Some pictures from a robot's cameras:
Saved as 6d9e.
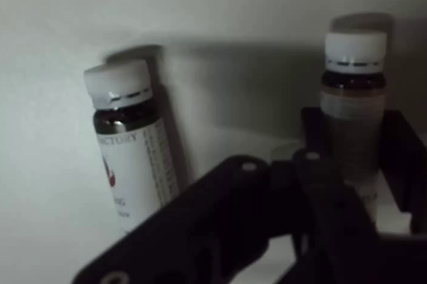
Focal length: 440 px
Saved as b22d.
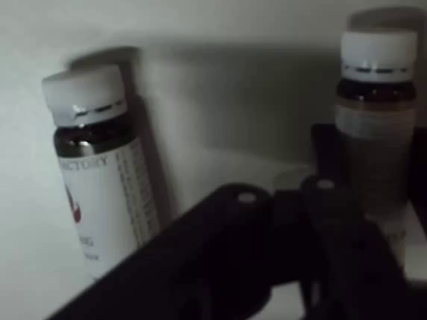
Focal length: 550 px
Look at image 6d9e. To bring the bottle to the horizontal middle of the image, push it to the right.
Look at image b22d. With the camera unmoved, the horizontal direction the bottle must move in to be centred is right.
